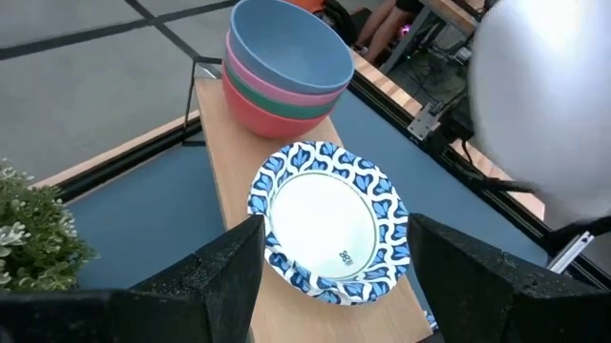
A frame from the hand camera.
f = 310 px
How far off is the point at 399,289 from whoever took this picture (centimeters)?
35.8
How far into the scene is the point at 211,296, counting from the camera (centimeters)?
6.1
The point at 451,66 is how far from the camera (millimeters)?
2596
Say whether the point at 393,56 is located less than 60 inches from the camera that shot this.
No
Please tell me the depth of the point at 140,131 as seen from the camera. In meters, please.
1.397
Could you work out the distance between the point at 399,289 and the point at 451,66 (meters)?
2.705
